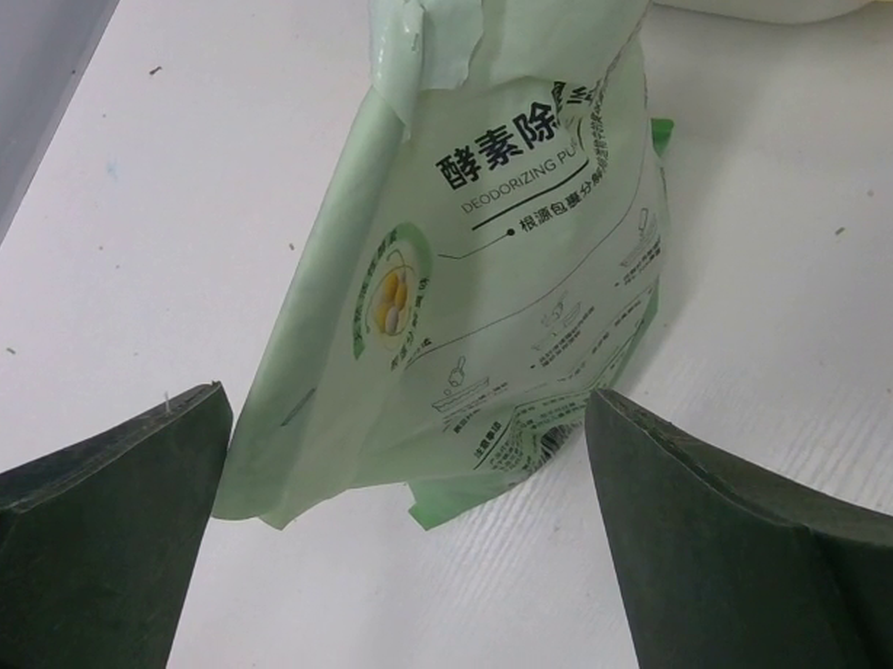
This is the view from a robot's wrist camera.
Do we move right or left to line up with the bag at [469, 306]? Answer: right
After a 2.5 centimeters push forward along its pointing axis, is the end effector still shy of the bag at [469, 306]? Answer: yes
